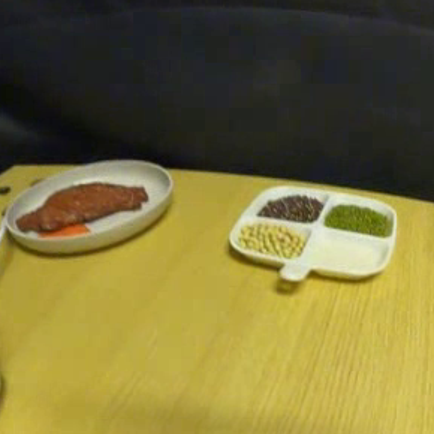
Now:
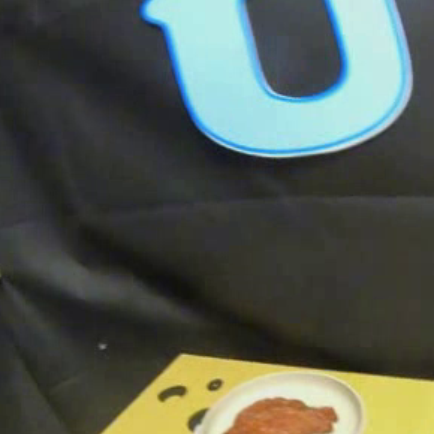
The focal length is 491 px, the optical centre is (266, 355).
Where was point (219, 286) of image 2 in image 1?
[53, 100]
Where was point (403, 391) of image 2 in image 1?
[219, 181]
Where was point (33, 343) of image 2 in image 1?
out of view
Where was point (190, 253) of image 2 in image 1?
[31, 70]
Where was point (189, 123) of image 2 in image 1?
out of view
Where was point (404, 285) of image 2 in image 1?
[228, 88]
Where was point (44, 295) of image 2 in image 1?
out of view
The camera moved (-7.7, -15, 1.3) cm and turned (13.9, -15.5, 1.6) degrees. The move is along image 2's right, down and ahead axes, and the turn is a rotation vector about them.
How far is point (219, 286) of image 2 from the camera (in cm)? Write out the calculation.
In image 1: (53, 100)
Lens distortion: too large to triangulate
Estimated depth ≈ 73.5 cm
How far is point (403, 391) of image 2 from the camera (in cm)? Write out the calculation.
In image 1: (219, 181)
Lens distortion: too large to triangulate
Estimated depth ≈ 63.2 cm
